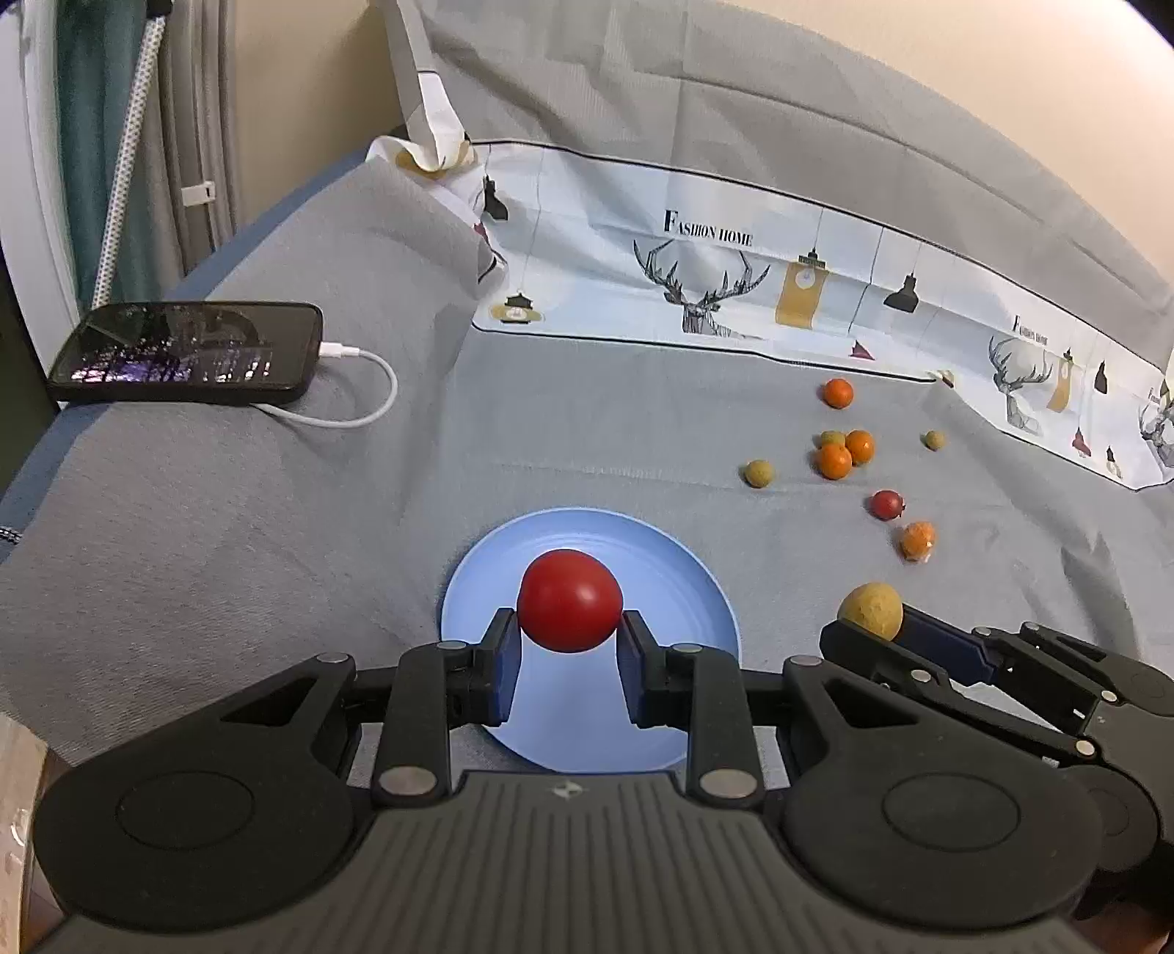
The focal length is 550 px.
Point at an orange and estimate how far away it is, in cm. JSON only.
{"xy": [858, 442], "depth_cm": 54.2}
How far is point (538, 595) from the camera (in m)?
0.144
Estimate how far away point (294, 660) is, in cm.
21.3
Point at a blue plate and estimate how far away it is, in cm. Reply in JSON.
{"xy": [569, 720], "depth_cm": 31.7}
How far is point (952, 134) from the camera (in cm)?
51.9
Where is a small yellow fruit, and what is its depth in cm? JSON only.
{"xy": [874, 607], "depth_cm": 17.9}
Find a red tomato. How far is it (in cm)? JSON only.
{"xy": [569, 597], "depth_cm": 14.2}
